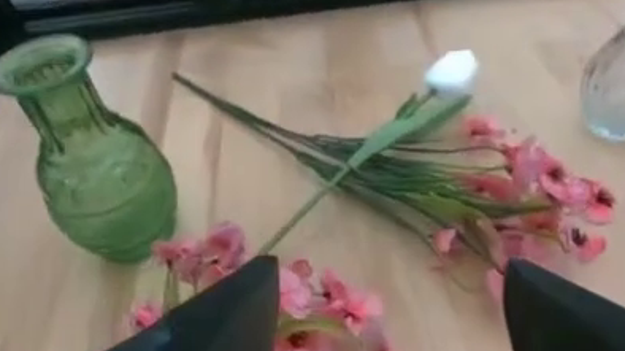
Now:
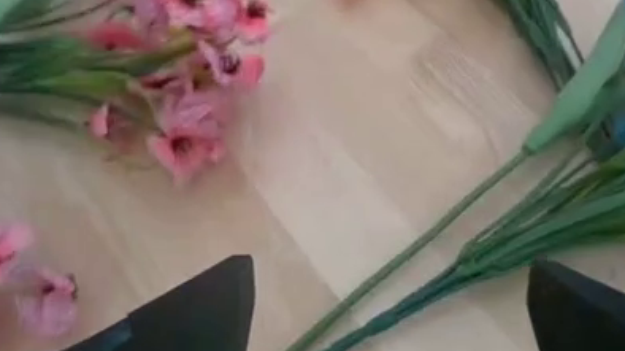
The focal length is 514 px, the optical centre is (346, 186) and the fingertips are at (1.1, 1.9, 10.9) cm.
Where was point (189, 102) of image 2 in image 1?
[526, 252]
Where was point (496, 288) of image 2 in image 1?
out of view
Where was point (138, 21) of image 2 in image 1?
[513, 180]
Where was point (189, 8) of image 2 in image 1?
[554, 182]
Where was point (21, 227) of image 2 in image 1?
[376, 299]
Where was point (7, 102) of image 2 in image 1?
[374, 199]
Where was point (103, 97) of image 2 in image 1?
[450, 222]
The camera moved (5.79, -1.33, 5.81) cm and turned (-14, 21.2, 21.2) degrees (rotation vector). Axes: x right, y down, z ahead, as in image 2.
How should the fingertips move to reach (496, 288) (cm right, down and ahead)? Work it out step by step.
Match in image 1: out of view, so can't triangulate
Depth by eye ≈ 22.3 cm
Right of the camera = (x − centre x) × depth / focal length = (496 − 346) × 22.3 / 514 = 6.5 cm
Down from the camera = (y − centre y) × depth / focal length = (288 − 186) × 22.3 / 514 = 4.4 cm
From the fingertips = (right, down, depth) − fingertips = (6.5, 4.4, 22.3) − (1.1, 1.9, 10.9) = (5.4, 2.5, 11.4) cm
Between the fingers? no
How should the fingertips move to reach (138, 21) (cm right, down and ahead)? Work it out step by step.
Match in image 1: (513, 180)
Lens distortion: small
Corrected for the turn = (513, 180) rotated by (14, -21.2, -21.2) degrees = (287, 30)
Parallax in x = 287 − 138 = 149 px
Pixels from centre = 287 − 346 = -59 px
Depth = (focal length × move right − pixels from centre × move ahead) / parallax = (514 × 5.79 − (-59) × 5.81) / 149 = (2976.06 − (-342.79)) / 149 = 3318.85 / 149 = 22.3 cm
Right of the camera = (x − centre x) × depth / focal length = (138 − 346) × 22.3 / 514 = -9.0 cm
Down from the camera = (y − centre y) × depth / focal length = (21 − 186) × 22.3 / 514 = -7.2 cm
From the fingertips = (right, down, depth) − fingertips = (-9.0, -7.2, 22.3) − (1.1, 1.9, 10.9) = (-10.1, -9.1, 11.4) cm
Between the fingers? no
